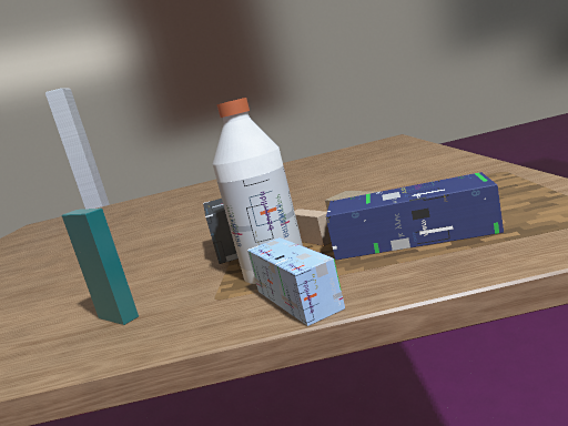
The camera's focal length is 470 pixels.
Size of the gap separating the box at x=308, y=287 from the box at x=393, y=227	0.054 metres
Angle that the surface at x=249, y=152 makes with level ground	60 degrees
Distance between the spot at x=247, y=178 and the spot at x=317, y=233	0.134 metres
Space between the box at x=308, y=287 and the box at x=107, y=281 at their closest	0.124 metres
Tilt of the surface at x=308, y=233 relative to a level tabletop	90 degrees
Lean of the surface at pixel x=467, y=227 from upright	0 degrees
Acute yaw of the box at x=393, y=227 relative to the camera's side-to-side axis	10 degrees
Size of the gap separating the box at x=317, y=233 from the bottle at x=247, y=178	0.035 metres
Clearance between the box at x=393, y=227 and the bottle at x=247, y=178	0.031 metres
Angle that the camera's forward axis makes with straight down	77 degrees
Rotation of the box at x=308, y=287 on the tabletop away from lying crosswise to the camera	64 degrees
